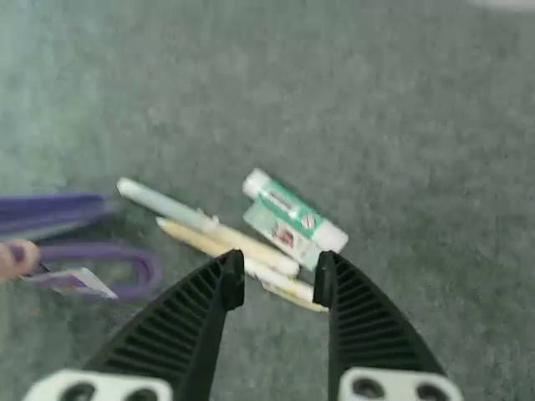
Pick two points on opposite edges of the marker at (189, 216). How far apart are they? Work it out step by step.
Real size ≈ 14.3 cm
Opposite edges: (118, 181), (298, 270)
Apparent size = √((298 - 118)² + (270 - 181)²) = 201 px
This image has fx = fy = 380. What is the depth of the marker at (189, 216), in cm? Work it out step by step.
Distance = focal length × real size / apparent size = 380 × 14.3 / 201 = 27.0 cm
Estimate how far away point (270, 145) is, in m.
0.294
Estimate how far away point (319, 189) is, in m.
0.285
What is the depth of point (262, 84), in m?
0.311
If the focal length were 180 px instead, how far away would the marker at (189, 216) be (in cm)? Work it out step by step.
Distance = focal length × real size / apparent size = 180 × 14.3 / 201 = 12.8 cm
